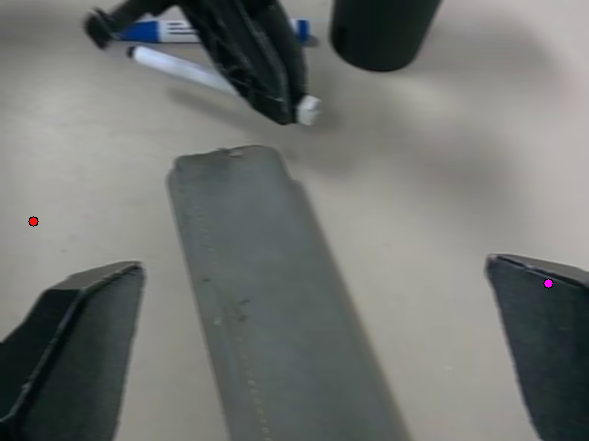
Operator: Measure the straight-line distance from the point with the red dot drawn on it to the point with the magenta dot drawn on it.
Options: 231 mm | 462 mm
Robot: 231 mm
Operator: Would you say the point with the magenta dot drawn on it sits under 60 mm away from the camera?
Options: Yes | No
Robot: No
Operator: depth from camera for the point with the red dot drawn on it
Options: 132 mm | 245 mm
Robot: 245 mm
